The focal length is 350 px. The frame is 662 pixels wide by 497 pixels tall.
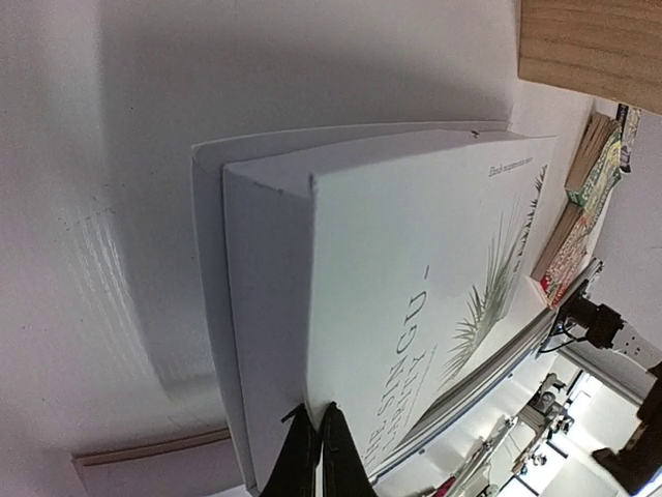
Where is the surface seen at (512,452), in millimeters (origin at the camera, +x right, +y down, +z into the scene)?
(2200, 2413, 3149)

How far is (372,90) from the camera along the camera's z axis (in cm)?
17.2

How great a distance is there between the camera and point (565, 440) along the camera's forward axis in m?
3.281

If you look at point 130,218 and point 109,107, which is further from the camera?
point 130,218

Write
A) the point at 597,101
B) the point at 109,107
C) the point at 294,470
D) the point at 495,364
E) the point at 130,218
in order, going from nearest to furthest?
the point at 294,470 → the point at 109,107 → the point at 130,218 → the point at 597,101 → the point at 495,364

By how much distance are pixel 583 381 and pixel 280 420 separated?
5.486 metres

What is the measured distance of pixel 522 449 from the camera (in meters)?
3.059

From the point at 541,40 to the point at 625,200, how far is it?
2.299 feet

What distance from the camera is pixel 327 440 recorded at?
75 millimetres

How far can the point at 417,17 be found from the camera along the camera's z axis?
0.544 ft

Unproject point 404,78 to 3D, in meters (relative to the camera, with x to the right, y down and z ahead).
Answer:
(0.047, -0.093, 0.180)

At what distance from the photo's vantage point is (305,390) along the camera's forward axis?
7.7 centimetres

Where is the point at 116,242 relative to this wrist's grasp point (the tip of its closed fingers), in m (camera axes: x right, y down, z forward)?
(-0.087, -0.053, 0.039)

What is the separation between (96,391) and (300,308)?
6.26 inches

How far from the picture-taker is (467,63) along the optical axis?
0.202 meters

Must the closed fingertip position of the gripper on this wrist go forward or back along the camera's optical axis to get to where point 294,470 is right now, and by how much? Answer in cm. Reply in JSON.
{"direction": "back", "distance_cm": 3.0}

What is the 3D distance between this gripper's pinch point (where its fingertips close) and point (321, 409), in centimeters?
1.2

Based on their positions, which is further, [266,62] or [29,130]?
[266,62]

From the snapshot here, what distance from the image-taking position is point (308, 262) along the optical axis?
0.202 ft

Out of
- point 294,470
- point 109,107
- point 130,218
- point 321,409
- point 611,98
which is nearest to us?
point 294,470

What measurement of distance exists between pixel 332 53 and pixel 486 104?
14.2 cm

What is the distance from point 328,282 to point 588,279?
92.0 cm

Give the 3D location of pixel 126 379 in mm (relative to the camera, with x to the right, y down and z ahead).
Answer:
(-104, 73, 160)

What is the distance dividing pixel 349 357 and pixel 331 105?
0.124 metres

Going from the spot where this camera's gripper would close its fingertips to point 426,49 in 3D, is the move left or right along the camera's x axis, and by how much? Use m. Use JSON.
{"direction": "right", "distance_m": 0.062}

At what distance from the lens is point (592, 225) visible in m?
0.486

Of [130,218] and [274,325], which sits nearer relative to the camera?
[274,325]
